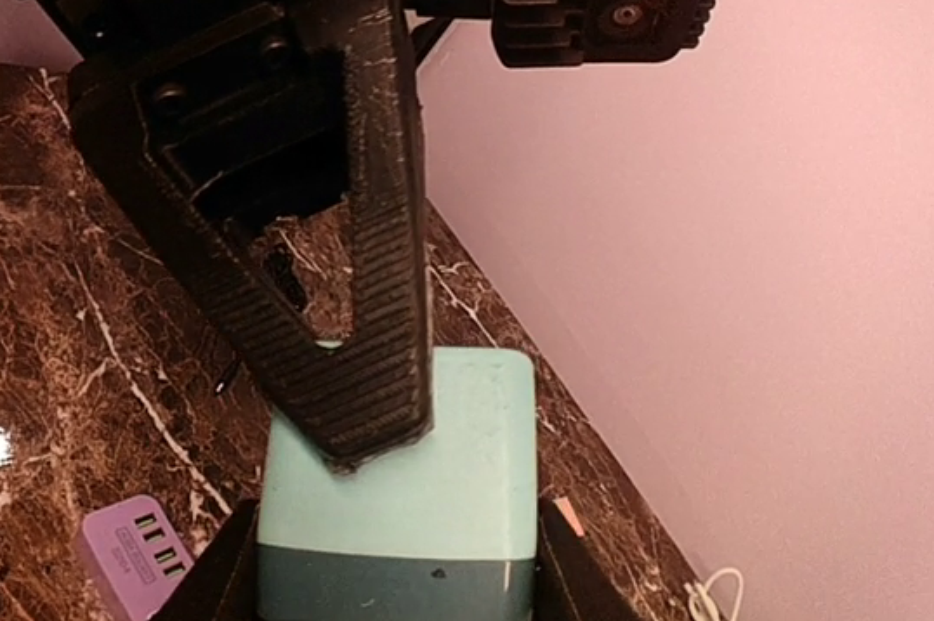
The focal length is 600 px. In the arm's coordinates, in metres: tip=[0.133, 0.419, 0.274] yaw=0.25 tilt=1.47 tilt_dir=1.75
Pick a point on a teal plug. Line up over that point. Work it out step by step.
Teal plug: at (407, 547)
Where the gripper would land: (395, 529)
Offset right in the image ~ -0.010 m (measured parallel to the ground, though from here the point appears right of the landing spot)
Offset up in the image ~ -0.013 m
Image right, in the arm's axes = (cos(yaw), sin(yaw)) = (cos(0.25), sin(0.25)) = (0.969, 0.247)
Image up, in the arm's axes = (-sin(yaw), cos(yaw)) = (-0.247, 0.969)
Move = offset right * image right + offset up * image up = -0.010 * (0.969, 0.247) + (-0.013) * (-0.247, 0.969) = (-0.006, -0.015) m
Goal = tip + move = (0.133, 0.419) + (-0.006, -0.015) = (0.127, 0.404) m
Distance to move = sqrt((-0.006)**2 + (-0.015)**2) = 0.016 m
Lined up already (within 0.02 m)? 0.016 < 0.02, so yes
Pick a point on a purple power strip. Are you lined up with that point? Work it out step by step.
Purple power strip: at (134, 554)
Where the gripper would land: (395, 529)
Offset right in the image ~ -0.007 m
Offset up in the image ~ 0.074 m (measured parallel to the ground, though from here the point appears below the landing spot)
Image right, in the arm's axes = (cos(yaw), sin(yaw)) = (cos(0.25), sin(0.25)) = (0.969, 0.247)
Image up, in the arm's axes = (-sin(yaw), cos(yaw)) = (-0.247, 0.969)
Move = offset right * image right + offset up * image up = -0.007 * (0.969, 0.247) + 0.074 * (-0.247, 0.969) = (-0.025, 0.070) m
Goal = tip + move = (0.133, 0.419) + (-0.025, 0.070) = (0.108, 0.489) m
Distance to move = sqrt((-0.025)**2 + 0.070**2) = 0.074 m
Lined up (within 0.02 m)? 0.074 >= 0.02, so no
